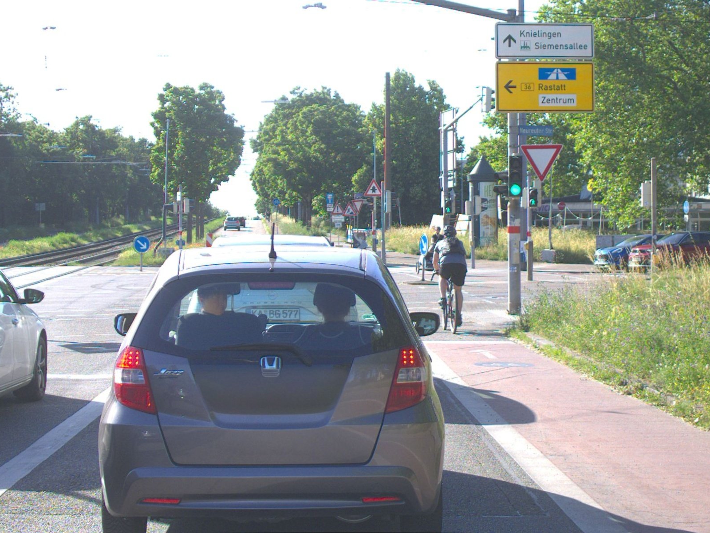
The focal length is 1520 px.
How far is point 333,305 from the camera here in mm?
8383

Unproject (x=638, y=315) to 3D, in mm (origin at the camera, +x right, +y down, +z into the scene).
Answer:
(3497, 602, 18814)

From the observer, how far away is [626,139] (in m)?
76.3

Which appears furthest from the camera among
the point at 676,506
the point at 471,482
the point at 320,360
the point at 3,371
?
the point at 3,371

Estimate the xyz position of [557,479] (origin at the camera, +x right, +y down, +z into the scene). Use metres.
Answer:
(1.33, 1.39, 10.00)

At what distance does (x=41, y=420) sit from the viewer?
13.0 m

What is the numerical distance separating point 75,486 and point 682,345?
814cm

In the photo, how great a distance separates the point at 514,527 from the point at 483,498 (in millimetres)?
881

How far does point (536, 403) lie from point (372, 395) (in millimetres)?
7893

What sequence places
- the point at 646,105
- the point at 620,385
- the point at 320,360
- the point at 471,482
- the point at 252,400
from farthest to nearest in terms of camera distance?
the point at 646,105 → the point at 620,385 → the point at 471,482 → the point at 320,360 → the point at 252,400

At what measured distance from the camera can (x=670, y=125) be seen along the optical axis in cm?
7700

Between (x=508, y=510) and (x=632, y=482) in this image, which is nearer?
(x=508, y=510)

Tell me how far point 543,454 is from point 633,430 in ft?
5.31

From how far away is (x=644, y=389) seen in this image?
15588 mm

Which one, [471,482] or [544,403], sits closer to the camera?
[471,482]

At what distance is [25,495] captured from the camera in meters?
9.14

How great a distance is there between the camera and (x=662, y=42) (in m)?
75.0

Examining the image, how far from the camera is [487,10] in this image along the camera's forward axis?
29.6 meters

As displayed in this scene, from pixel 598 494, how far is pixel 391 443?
2.95 m

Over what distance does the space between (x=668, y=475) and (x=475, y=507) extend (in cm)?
192

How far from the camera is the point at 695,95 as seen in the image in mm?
75311

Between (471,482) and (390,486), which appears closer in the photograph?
(390,486)

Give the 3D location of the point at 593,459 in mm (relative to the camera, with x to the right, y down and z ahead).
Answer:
(1718, 1382, 10966)
